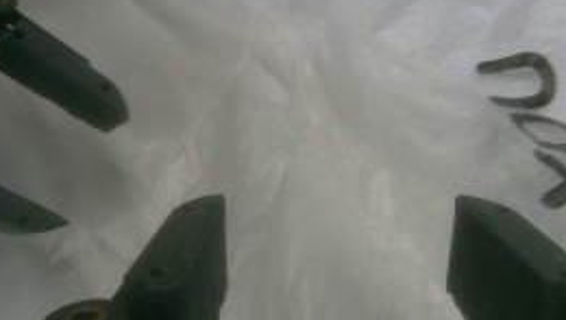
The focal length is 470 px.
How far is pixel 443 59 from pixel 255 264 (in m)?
0.114

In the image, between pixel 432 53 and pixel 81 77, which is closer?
pixel 81 77

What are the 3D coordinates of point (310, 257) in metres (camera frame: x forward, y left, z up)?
(0.156, -0.009, -0.033)

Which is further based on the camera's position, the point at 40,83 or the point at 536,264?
the point at 40,83

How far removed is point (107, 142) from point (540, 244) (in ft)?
0.527

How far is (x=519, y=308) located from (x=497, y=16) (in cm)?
16.7

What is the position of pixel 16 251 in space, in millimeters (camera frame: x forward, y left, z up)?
(168, 95, -33)

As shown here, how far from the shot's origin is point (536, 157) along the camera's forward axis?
168 mm

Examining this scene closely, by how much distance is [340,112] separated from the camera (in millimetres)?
187

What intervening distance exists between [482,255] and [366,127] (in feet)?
0.333

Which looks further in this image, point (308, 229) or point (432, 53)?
point (432, 53)

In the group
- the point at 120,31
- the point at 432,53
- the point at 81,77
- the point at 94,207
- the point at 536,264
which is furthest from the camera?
the point at 120,31

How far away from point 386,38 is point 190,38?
86mm

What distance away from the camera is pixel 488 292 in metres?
0.082

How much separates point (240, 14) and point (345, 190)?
0.103 m

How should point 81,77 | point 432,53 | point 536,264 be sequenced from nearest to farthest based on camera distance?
point 536,264 < point 81,77 < point 432,53

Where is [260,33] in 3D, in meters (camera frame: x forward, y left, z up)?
(0.214, 0.010, 0.055)

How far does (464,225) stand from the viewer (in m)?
0.091

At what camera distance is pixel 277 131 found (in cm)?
18.5

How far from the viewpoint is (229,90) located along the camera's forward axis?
198 mm

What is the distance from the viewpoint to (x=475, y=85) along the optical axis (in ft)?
0.614

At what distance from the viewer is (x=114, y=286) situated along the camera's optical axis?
0.158m

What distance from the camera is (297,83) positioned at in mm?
196
